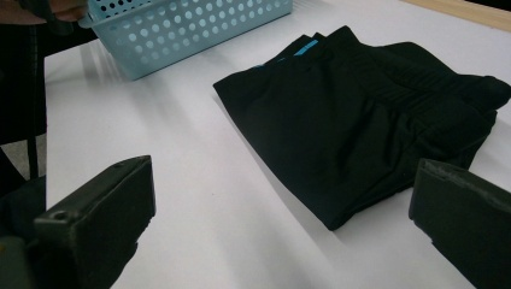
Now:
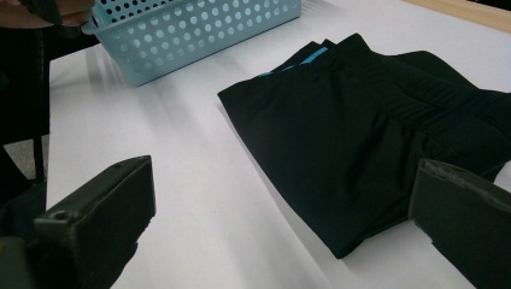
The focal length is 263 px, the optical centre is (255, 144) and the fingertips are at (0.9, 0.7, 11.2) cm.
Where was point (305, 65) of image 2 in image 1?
[297, 57]
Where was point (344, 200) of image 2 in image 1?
[334, 176]
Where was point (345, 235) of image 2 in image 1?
[335, 207]
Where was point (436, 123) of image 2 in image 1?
[419, 105]
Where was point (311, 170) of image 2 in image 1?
[304, 151]
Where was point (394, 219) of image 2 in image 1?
[382, 192]
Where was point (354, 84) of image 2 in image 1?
[344, 73]
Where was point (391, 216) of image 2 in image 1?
[379, 189]
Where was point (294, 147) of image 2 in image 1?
[288, 132]
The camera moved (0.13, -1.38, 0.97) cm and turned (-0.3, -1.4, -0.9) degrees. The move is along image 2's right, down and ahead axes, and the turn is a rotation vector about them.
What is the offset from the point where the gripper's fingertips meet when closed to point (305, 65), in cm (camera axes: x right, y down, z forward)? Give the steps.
Match in image 1: (297, 57)
Lens distortion: small
Without the rotation = (297, 57) rotated by (0.3, 1.4, 0.9) degrees = (305, 56)
Shift in y = 56 − 65 = -9 px, too small to triangulate
Depth by eye ≈ 28.3 cm
Right of the camera = (x − centre x) × depth / focal length = (305 − 255) × 28.3 / 263 = 5.4 cm
Down from the camera = (y − centre y) × depth / focal length = (65 − 144) × 28.3 / 263 = -8.5 cm
From the fingertips = (right, down, depth) − fingertips = (5.4, -8.5, 28.3) − (0.9, 0.7, 11.2) = (4.5, -9.2, 17.1) cm
If I closed now, would that point be between the fingertips? no
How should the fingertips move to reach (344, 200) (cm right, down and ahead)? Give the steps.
Match in image 1: (334, 176)
Lens distortion: small
Without the rotation = (334, 176) rotated by (0.3, 1.4, 0.9) degrees = (340, 176)
Shift in y = 176 − 200 = -24 px
Pixels from centre = 176 − 144 = 32 px
Depth = (focal length × move down − pixels from centre × move ahead) / shift = (263 × (-1.38) − 32 × 0.97) / (-24) = (-362.94 − 31.04) / (-24) = -393.98 / (-24) = 16.4 cm
Right of the camera = (x − centre x) × depth / focal length = (344 − 255) × 16.4 / 263 = 5.5 cm
Down from the camera = (y − centre y) × depth / focal length = (200 − 144) × 16.4 / 263 = 3.5 cm
From the fingertips = (right, down, depth) − fingertips = (5.5, 3.5, 16.4) − (0.9, 0.7, 11.2) = (4.6, 2.8, 5.2) cm
If I closed now, would that point be between the fingertips? no
